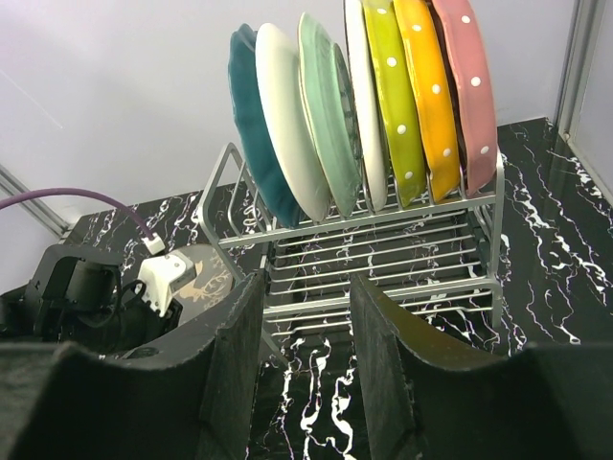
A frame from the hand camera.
Q: How much does the wrist need to advance for the fingertips to be even with the teal plate seen at (261, 157)? (Unit: inches) Roughly is fine. Answer in JSON.
A: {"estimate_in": 7}
